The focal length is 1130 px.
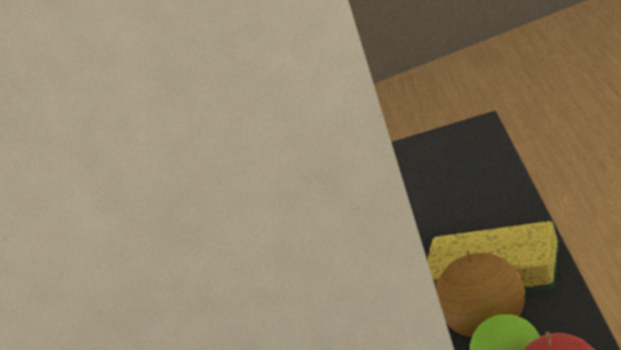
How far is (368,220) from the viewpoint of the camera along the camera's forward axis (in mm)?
472

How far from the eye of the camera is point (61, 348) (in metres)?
0.483

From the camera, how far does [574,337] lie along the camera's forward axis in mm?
849

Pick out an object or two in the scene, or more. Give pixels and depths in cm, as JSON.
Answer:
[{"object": "ball", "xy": [500, 347], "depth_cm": 88.1}]

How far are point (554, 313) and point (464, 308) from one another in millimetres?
89

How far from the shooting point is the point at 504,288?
0.945 m

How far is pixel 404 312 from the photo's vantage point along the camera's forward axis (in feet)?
1.613

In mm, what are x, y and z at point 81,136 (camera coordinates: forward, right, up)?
(446, -91, 15)

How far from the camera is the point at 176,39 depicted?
1.425ft

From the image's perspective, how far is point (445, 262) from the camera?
1.053 metres

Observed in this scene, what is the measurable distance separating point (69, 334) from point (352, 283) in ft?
0.406

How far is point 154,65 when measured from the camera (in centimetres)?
43.8

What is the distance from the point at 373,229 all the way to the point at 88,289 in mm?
122

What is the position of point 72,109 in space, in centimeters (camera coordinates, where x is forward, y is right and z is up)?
(44.1, -9.3, 2.6)
